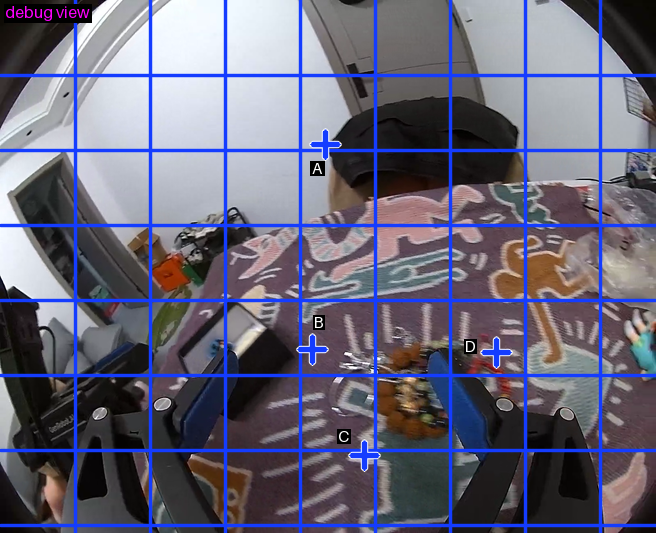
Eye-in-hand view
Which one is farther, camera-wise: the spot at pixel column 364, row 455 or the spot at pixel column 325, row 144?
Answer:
spot at pixel column 325, row 144
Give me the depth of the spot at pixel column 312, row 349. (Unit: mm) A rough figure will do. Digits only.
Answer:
295
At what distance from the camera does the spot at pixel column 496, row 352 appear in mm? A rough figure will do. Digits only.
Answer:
204
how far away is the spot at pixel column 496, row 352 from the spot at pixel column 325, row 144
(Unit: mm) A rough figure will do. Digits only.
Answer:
1604
